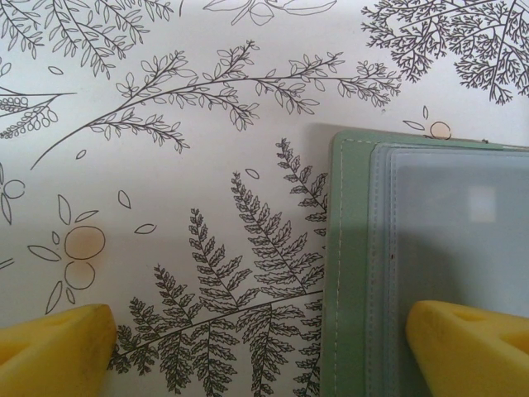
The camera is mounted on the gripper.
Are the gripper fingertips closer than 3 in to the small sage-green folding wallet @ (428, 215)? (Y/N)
Y.

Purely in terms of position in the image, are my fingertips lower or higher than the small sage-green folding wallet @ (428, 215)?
Lower.

